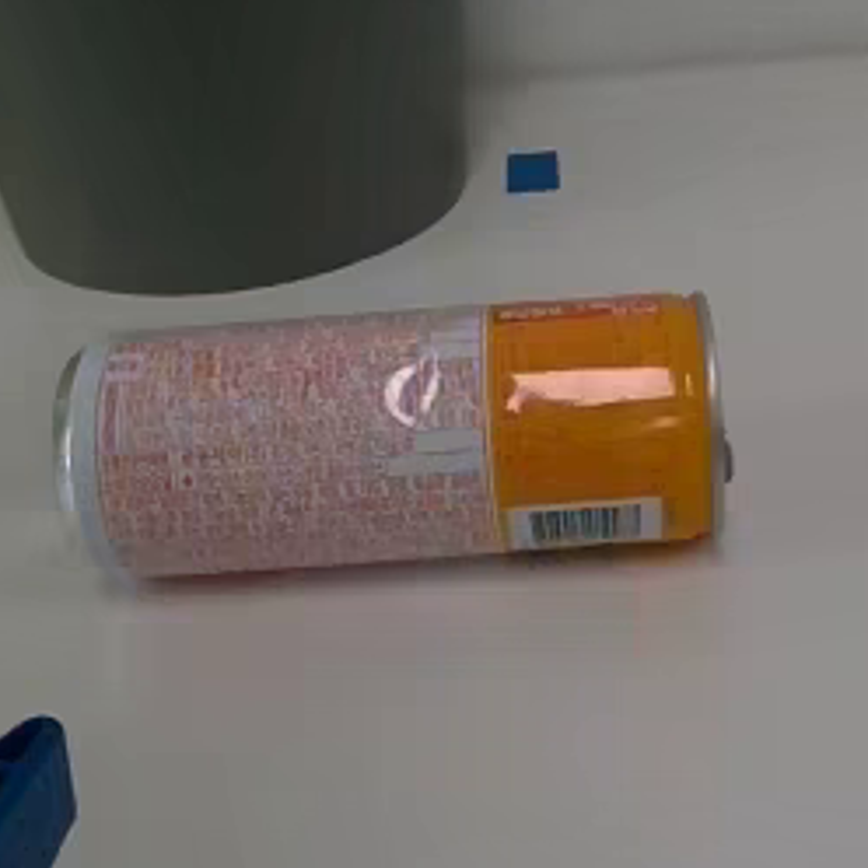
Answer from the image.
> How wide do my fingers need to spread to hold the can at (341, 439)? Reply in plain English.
The breadth of the can at (341, 439) is about 5.0 centimeters.
